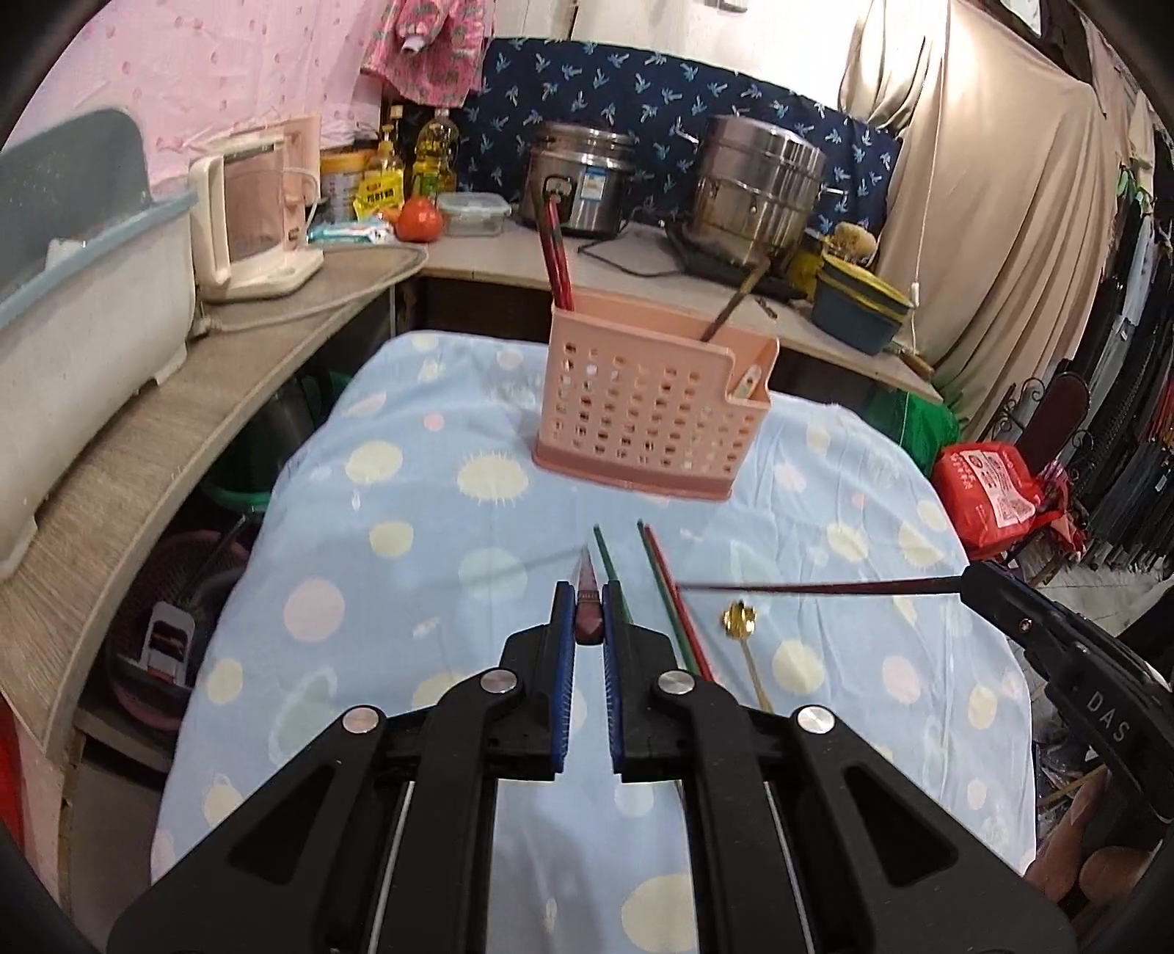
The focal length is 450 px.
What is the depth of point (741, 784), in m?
0.049
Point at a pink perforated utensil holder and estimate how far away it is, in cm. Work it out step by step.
Pixel: (637, 405)
Edge pixels: (545, 377), (763, 418)
Size in the image = √((763 - 545)² + (418 - 377)²) = 222 px
Actual size ≈ 18.0 cm
Distance from the camera = focal length · actual size / size in the image = 450 · 18.0 / 222 = 36.5 cm
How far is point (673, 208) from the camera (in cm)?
111.9
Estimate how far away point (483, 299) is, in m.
0.813
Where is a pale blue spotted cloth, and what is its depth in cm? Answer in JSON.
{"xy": [413, 538], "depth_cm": 31.7}
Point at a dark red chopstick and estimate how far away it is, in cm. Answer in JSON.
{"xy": [674, 594], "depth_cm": 32.2}
